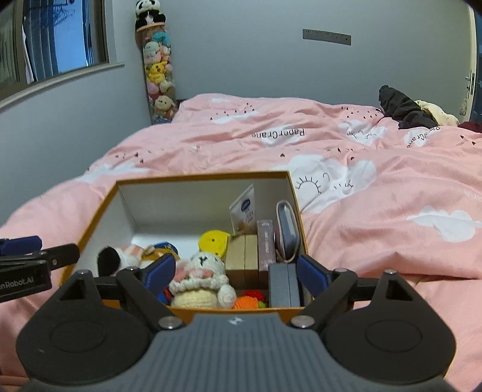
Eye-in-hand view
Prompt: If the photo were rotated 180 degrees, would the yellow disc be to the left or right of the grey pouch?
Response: right

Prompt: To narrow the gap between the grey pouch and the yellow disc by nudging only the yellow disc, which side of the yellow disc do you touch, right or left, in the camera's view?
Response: left

